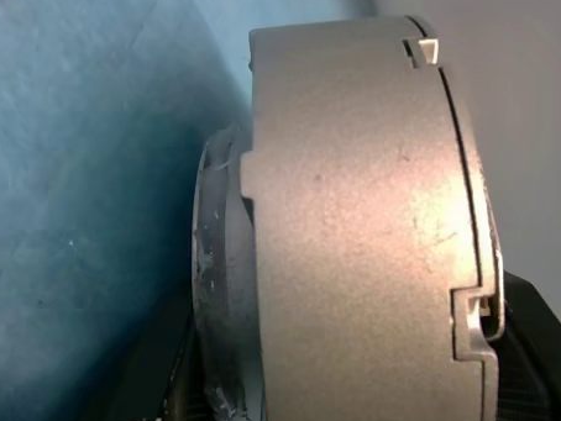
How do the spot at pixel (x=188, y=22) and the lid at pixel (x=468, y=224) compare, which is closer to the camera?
lid at pixel (x=468, y=224)
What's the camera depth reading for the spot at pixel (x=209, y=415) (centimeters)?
8.3
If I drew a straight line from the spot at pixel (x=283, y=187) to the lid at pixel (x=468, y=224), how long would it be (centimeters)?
2.5
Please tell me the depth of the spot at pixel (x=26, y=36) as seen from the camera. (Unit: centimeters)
7.8
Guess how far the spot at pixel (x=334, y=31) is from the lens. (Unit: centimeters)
8.4
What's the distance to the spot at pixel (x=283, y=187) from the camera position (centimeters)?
6.6
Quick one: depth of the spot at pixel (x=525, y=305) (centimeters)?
7.8
